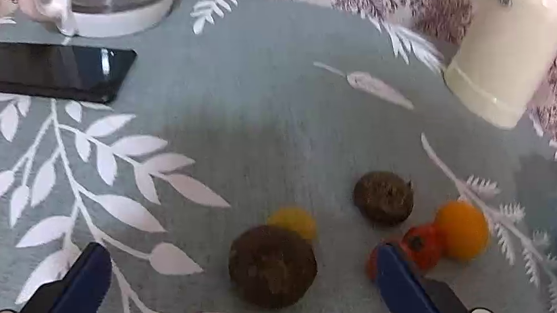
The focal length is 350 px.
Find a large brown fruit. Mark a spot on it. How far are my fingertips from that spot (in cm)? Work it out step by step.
Where the fingertips would meet: at (239, 241), depth ≈ 13.1 cm
Large brown fruit: at (272, 273), depth ≈ 15.9 cm
Ahead = object depth - fingertip depth = 15.9 - 13.1 = 2.8 cm
Right of the fingertips ≈ 1.6 cm
Down from the fingertips ≈ 2.4 cm
Total distance = √(ahead² + right² + down²) = √(2.8² + 1.6² + 2.4²) = 4.0 cm
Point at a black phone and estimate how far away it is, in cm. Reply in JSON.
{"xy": [48, 71], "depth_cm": 26.8}
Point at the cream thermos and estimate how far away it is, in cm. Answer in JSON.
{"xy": [511, 29], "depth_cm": 28.9}
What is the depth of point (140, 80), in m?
0.288
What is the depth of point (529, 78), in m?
0.306
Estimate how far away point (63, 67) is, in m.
0.275
